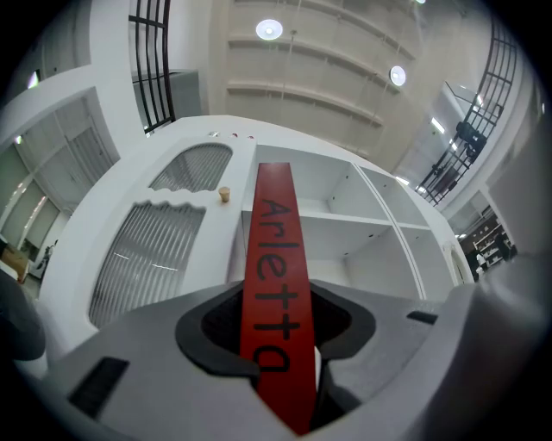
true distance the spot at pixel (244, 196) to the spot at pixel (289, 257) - 189mm
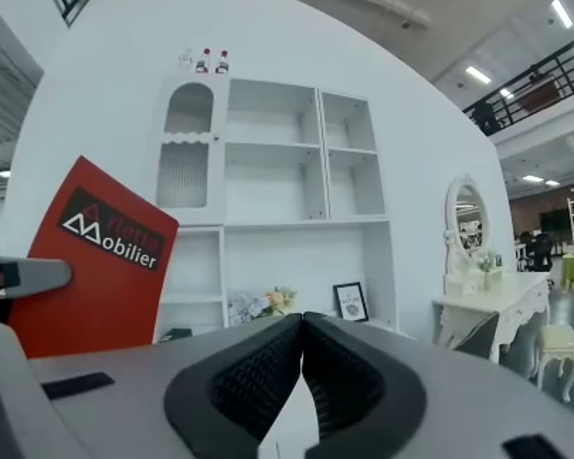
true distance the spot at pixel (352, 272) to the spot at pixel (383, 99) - 1197mm
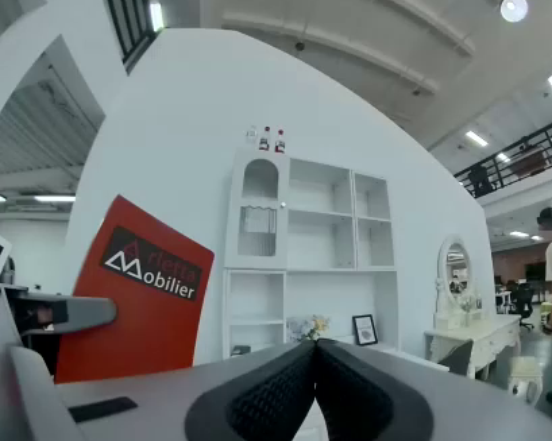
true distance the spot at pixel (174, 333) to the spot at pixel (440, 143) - 6895mm
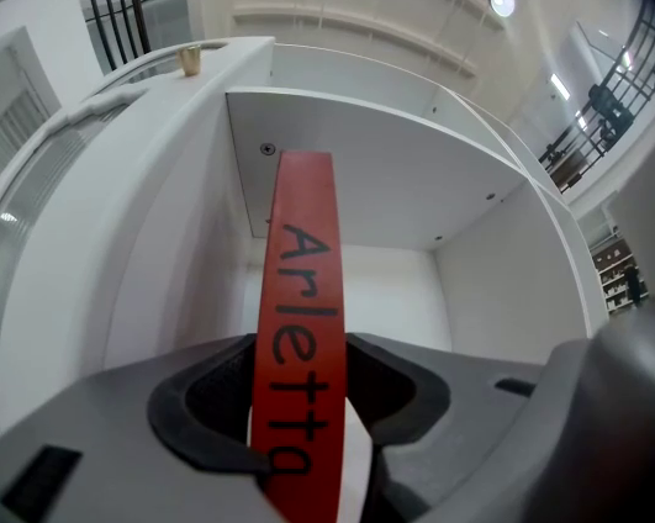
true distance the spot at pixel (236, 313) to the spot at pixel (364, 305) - 206mm
